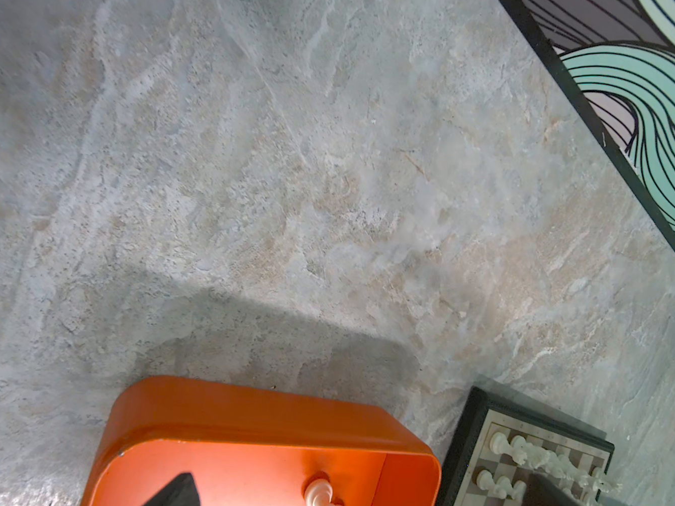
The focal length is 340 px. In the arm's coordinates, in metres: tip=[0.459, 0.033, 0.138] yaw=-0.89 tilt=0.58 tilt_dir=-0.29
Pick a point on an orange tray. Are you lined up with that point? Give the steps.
Orange tray: at (254, 442)
Going straight down, the gripper lands at: (254, 354)
Error right in the image ≈ -0.014 m
Error up in the image ≈ -0.017 m
Image right, in the arm's axes = (cos(yaw), sin(yaw)) = (cos(-0.89), sin(-0.89)) = (0.629, -0.777)
Image up, in the arm's axes = (-sin(yaw), cos(yaw)) = (0.777, 0.629)
Move = error right × image right + error up × image up = -0.014 × (0.629, -0.777) + (-0.017) × (0.777, 0.629) = (-0.022, 0.000) m
Goal = tip + move = (0.459, 0.033) + (-0.022, 0.000) = (0.437, 0.033) m
Length of the move = √((-0.022)² + 0.000²) = 0.022 m
Lined up (within 0.02 m)? 0.022 ≥ 0.02, so no
